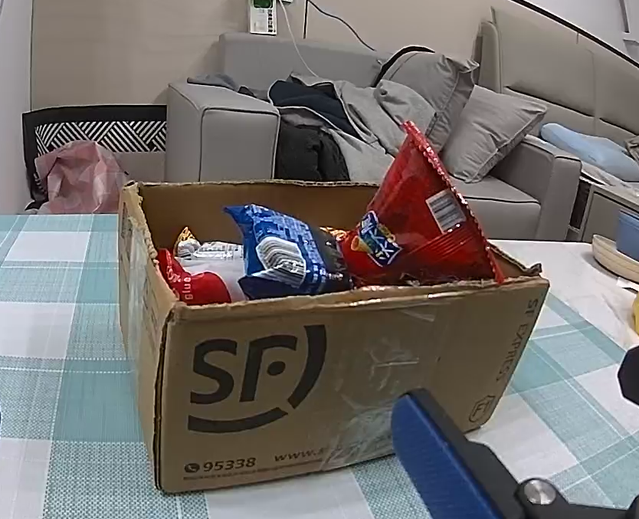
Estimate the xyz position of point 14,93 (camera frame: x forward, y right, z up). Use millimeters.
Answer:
(1233, -957, 555)

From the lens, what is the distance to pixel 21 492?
17.6 centimetres

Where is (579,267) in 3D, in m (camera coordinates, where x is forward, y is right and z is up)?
(0.953, 0.597, -0.020)

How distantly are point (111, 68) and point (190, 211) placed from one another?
1.591m

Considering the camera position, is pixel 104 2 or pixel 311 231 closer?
pixel 311 231

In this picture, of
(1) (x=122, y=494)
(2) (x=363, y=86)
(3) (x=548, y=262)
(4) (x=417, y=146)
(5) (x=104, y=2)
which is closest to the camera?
(1) (x=122, y=494)

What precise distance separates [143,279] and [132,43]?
1.697m

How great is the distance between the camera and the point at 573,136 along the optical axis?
2.035 meters

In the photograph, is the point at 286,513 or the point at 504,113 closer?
the point at 286,513

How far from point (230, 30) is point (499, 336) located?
175.6 cm

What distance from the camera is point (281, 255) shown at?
0.233 m

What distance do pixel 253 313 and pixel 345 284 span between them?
3.22 inches

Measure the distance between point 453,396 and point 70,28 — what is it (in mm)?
1803

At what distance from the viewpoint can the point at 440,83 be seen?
150.8 centimetres

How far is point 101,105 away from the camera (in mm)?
1608

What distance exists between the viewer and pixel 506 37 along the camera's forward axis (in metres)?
2.033

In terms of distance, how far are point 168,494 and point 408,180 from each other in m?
0.202

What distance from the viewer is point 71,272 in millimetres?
385

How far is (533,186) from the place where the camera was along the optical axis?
1636mm

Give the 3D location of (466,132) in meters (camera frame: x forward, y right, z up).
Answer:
(1.615, 0.550, 0.443)

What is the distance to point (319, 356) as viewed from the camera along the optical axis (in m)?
0.197

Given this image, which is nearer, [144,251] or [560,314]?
[144,251]

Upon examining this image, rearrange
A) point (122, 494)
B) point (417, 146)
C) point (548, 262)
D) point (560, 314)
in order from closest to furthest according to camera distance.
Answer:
point (122, 494)
point (417, 146)
point (560, 314)
point (548, 262)
